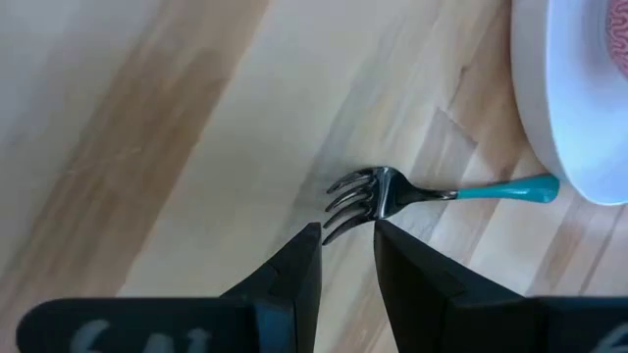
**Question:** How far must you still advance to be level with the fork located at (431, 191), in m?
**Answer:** 0.054 meters.

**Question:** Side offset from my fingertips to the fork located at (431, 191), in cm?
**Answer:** 4.8 centimeters right.

